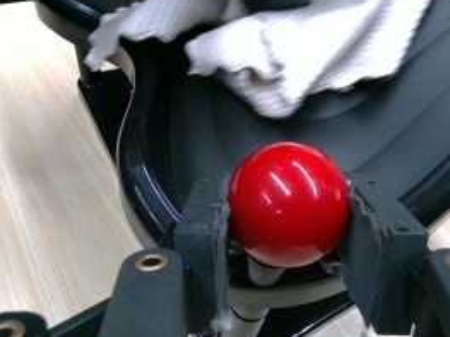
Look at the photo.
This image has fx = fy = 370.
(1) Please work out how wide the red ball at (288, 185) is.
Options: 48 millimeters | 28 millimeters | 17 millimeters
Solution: 28 millimeters
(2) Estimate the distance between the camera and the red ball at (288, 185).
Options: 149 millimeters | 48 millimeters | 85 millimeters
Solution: 85 millimeters
